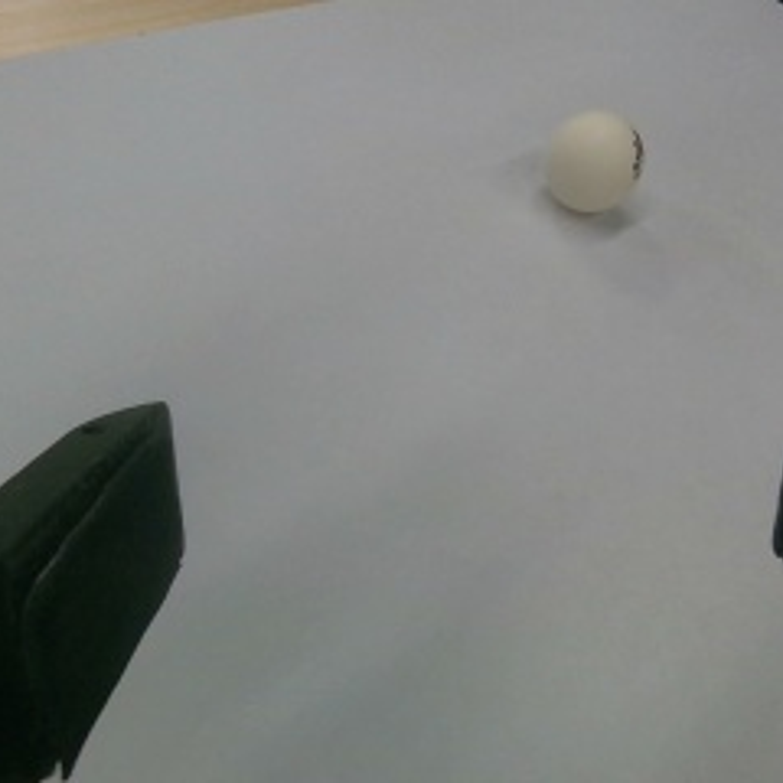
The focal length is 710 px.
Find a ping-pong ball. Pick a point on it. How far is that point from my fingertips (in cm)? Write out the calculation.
Where the fingertips would meet: at (468, 438), depth ≈ 11.4 cm
Ping-pong ball: at (598, 145), depth ≈ 27.1 cm
Forward = object depth − fingertip depth = 27.1 − 11.4 = 15.7 cm
Right of the fingertips ≈ 6.3 cm
Down from the fingertips ≈ -10.2 cm
Total distance = √(forward² + right² + down²) = √(15.7² + 6.3² + (-10.2)²) = 19.8 cm
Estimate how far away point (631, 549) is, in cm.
20.4
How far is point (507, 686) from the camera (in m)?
0.176
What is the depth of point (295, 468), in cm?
20.6
